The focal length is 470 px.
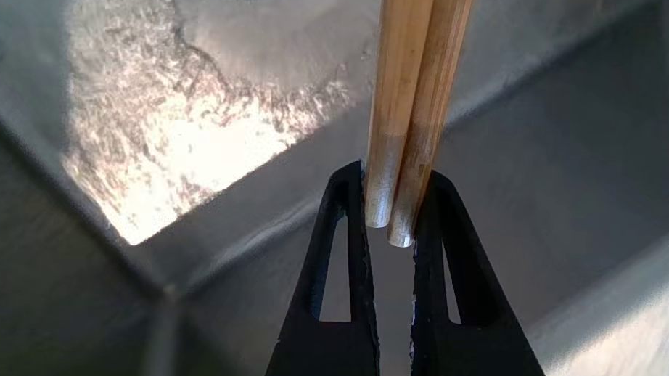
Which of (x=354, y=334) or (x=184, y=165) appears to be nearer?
(x=354, y=334)

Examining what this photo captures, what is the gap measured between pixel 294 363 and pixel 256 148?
0.991ft

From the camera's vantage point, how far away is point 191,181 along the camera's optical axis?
365 mm

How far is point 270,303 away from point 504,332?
26.4cm

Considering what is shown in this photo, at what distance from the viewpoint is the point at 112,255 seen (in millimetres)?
347

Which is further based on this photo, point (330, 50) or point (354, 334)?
point (330, 50)

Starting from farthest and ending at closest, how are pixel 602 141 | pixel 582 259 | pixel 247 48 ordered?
1. pixel 247 48
2. pixel 602 141
3. pixel 582 259

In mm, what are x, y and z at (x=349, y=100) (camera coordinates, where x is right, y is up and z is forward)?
(12, 68, 376)

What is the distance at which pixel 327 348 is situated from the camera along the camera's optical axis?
81 mm

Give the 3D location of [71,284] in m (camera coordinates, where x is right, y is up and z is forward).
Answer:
(-0.155, -0.057, 0.279)

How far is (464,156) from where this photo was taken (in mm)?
317

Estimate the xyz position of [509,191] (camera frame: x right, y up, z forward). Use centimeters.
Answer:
(10.0, -0.2, 27.1)

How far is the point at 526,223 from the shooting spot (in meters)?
0.245

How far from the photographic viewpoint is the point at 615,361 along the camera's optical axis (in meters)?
0.189

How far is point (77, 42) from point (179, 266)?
0.575 ft

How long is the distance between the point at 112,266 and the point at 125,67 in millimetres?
139

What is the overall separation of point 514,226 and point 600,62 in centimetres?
16.3

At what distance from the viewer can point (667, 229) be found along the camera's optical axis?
0.201 metres

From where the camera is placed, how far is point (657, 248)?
0.643ft

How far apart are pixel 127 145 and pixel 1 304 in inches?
5.91

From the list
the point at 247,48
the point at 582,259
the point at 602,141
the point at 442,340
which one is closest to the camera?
the point at 442,340

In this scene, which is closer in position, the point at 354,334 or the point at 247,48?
the point at 354,334

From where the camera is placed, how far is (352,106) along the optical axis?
1.239 ft
